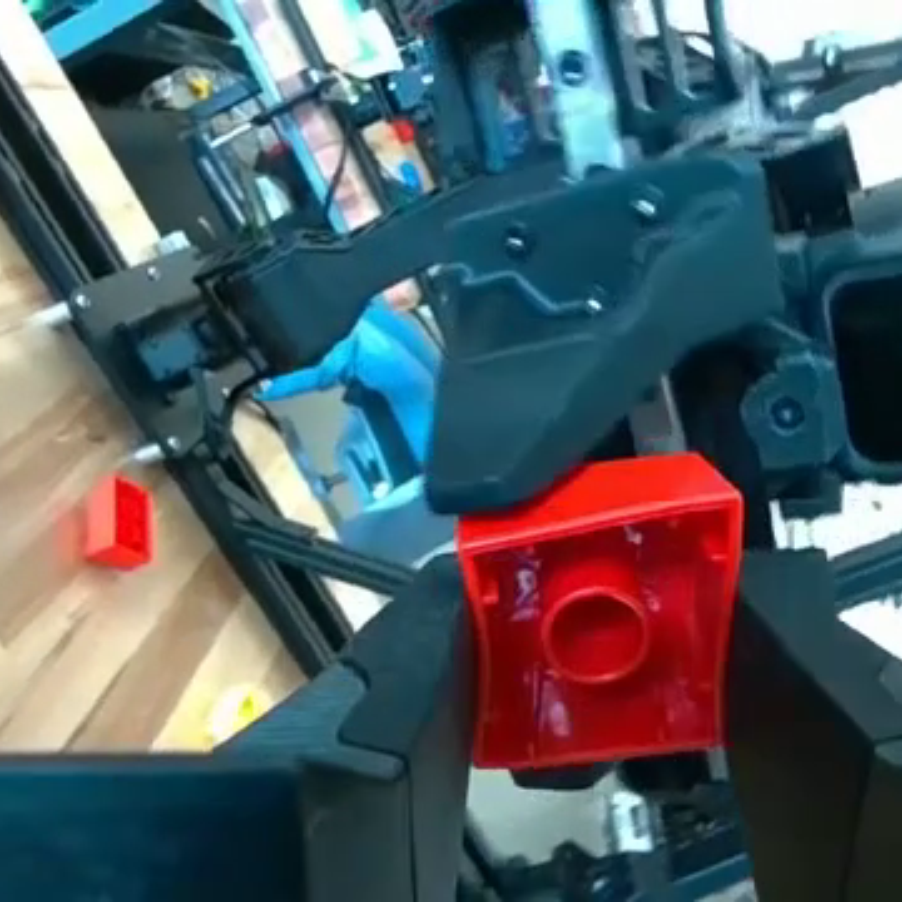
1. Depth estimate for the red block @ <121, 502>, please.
~18.8 in.
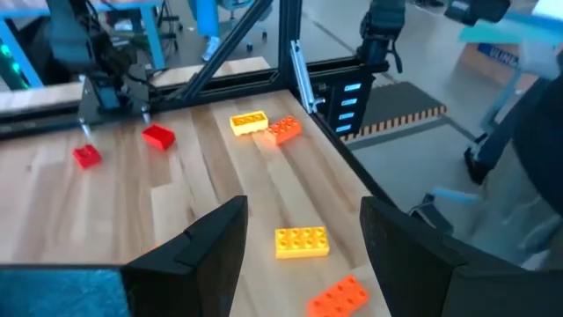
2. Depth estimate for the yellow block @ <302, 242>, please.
~13.9 in.
